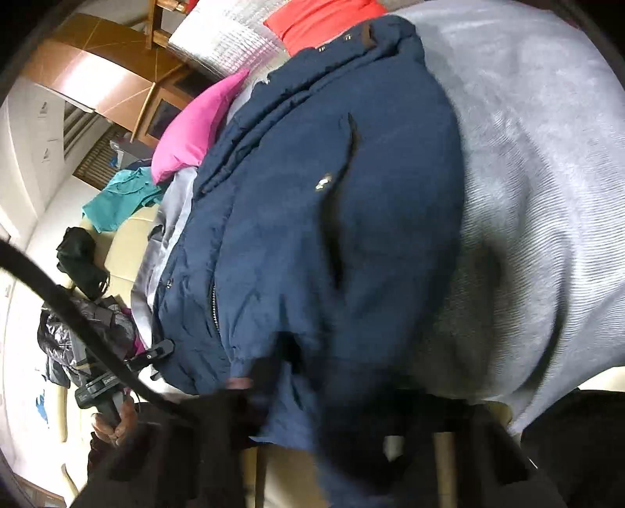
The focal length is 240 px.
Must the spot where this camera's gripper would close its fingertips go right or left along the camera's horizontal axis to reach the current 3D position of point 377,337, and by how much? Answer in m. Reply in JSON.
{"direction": "right", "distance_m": 0.025}

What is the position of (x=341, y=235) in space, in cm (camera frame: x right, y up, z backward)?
(1.3, 2.0, -12.0)

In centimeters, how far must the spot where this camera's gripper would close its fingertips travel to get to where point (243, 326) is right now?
5.5

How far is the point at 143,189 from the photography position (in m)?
0.77

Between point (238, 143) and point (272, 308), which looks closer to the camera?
point (272, 308)

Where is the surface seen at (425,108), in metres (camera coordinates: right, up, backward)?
(0.066, 0.100, -0.107)

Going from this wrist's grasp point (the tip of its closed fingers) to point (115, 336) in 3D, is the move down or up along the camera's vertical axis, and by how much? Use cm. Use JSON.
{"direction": "down", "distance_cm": 16.8}

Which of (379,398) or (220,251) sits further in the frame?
(220,251)

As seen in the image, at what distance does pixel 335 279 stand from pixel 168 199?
0.88 m

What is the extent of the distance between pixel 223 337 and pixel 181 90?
1.20 meters

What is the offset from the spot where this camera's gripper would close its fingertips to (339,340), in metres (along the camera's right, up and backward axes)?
(0.010, 0.007, 0.023)

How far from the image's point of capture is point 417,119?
108 millimetres

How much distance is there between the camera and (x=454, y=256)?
0.09 metres

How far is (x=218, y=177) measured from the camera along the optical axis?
1.200 ft

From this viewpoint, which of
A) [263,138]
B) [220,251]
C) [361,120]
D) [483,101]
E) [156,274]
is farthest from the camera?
[156,274]

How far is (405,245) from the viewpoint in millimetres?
96

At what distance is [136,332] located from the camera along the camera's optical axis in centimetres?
61.5

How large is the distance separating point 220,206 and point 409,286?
0.27 meters

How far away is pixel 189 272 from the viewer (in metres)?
0.27

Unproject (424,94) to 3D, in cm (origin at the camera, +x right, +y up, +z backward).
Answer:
(7.0, 11.6, -11.0)

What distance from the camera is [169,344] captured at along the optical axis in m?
0.26

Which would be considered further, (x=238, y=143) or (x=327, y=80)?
(x=238, y=143)

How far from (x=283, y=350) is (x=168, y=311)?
0.26 meters

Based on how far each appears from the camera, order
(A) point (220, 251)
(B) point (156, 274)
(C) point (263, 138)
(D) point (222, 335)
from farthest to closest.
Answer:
(B) point (156, 274) → (C) point (263, 138) → (A) point (220, 251) → (D) point (222, 335)

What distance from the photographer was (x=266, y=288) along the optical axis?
0.478 ft

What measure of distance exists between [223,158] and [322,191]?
0.945 feet

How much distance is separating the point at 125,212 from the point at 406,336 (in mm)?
1116
